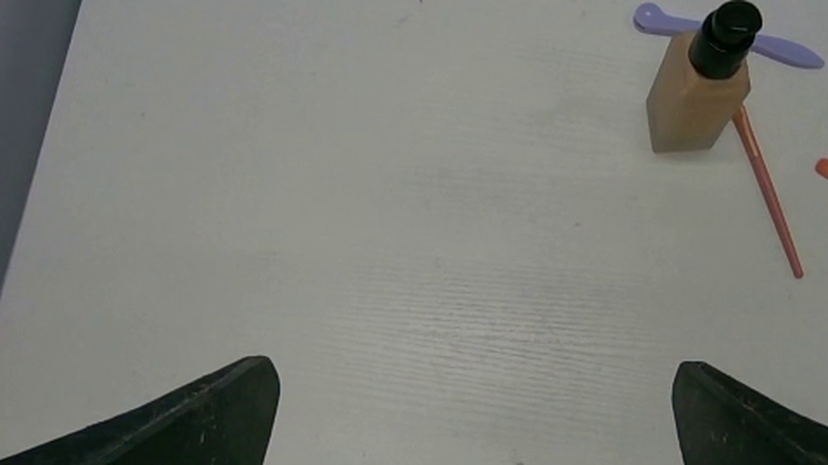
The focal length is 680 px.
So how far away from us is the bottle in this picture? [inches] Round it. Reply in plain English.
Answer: Approximately 11 inches.
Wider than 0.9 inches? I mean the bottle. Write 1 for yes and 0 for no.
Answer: 1
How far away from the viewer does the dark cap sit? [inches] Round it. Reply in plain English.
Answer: Roughly 10 inches.
